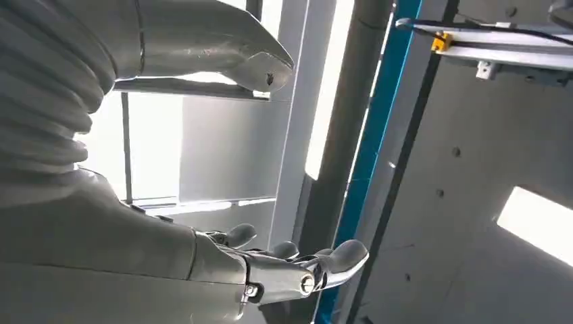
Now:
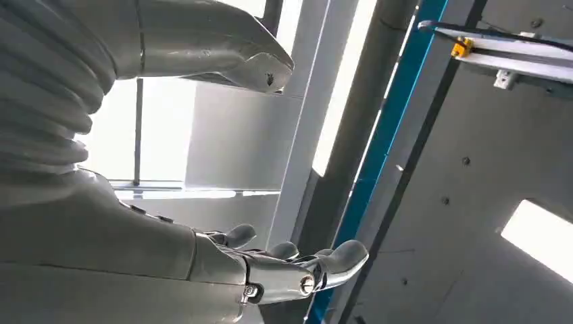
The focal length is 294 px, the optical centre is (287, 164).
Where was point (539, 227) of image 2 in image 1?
[533, 213]
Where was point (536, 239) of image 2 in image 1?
[531, 224]
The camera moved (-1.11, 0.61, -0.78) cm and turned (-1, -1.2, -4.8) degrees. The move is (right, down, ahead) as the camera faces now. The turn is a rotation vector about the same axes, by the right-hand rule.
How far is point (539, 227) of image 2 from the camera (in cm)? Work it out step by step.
Match in image 1: (533, 213)
Lens distortion: small
Without the rotation = (533, 213) rotated by (1, 1.2, 4.8) degrees = (538, 230)
Parallax in y = 230 − 227 = 3 px, too small to triangulate
Depth by eye ≈ 116.3 cm
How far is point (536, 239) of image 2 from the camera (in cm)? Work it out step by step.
Match in image 1: (531, 224)
Lens distortion: small
Without the rotation = (531, 224) rotated by (1, 1.2, 4.8) degrees = (535, 240)
Parallax in x = 535 − 536 = -1 px, too small to triangulate
Depth by eye ≈ 117.5 cm
